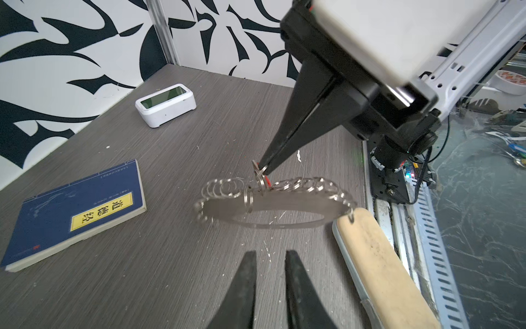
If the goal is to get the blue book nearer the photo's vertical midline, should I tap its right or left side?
Left

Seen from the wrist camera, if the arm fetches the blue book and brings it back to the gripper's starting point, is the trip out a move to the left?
Yes

